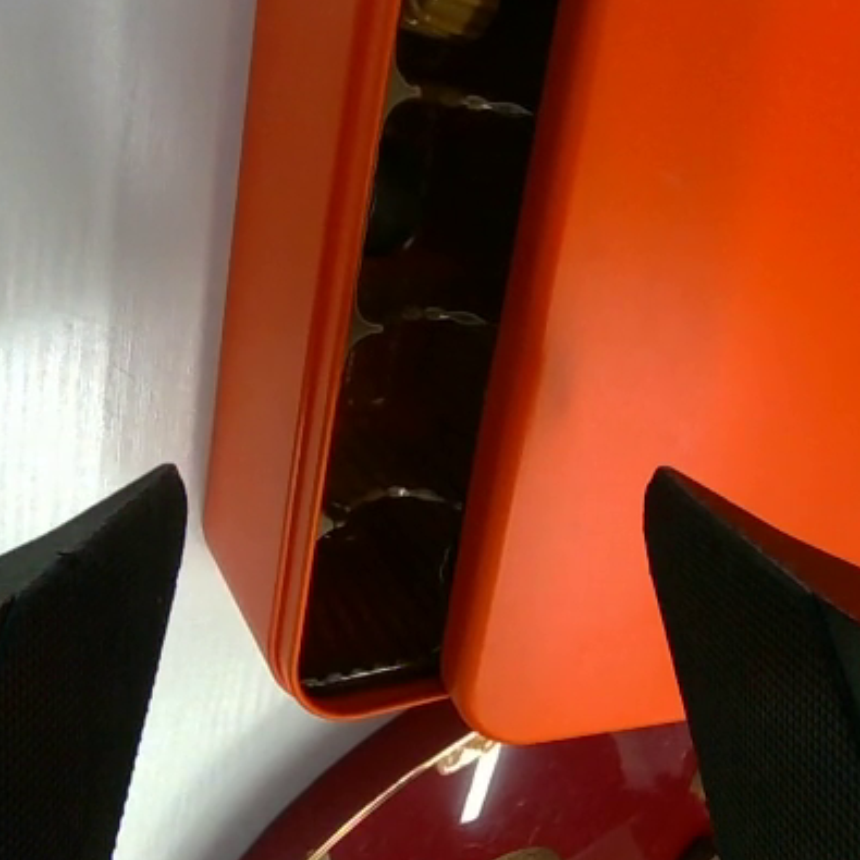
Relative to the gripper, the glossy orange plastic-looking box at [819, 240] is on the right.
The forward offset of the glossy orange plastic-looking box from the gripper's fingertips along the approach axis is 2.1 in.
